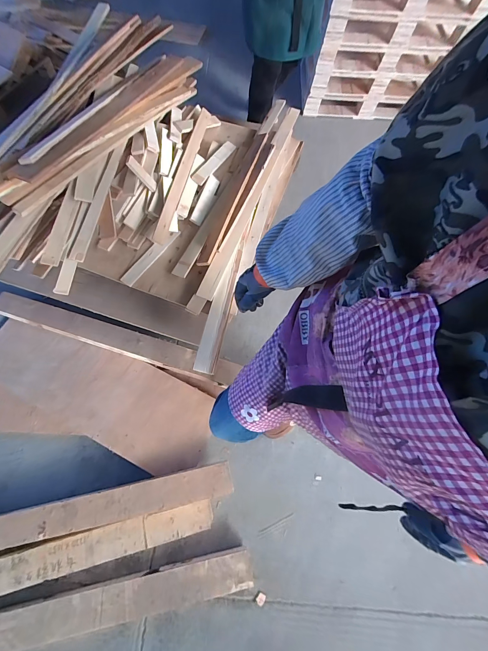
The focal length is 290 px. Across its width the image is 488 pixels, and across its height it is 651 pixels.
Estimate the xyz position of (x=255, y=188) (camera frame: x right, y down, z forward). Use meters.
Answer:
(0.040, -0.568, 1.154)

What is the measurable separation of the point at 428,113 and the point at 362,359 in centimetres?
18.7

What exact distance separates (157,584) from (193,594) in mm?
120

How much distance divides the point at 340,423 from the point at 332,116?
218.5 cm

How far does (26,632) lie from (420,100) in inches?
60.41

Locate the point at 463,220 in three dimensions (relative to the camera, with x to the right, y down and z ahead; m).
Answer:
(0.124, -0.062, 0.174)

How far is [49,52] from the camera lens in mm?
1573

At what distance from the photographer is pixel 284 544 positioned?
3.598 ft

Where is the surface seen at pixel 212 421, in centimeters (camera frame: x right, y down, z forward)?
(-7.8, 21.5, 68.6)

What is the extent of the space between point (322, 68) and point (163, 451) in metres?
2.237

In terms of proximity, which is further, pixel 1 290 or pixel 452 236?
pixel 1 290

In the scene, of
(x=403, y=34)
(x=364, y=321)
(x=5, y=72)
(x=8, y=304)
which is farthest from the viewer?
(x=403, y=34)

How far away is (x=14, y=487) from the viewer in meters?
1.049

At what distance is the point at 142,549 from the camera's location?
3.322ft

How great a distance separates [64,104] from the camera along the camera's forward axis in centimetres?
92.9

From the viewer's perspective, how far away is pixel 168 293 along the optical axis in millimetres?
1055

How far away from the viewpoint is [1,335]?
3.861 ft

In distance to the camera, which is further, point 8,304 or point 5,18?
point 5,18

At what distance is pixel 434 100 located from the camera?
17.0 cm

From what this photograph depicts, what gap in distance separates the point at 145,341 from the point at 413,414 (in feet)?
3.635

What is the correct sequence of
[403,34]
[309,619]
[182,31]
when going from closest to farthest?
[309,619]
[403,34]
[182,31]

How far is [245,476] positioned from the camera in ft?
3.725

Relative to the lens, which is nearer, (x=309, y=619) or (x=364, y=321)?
(x=364, y=321)
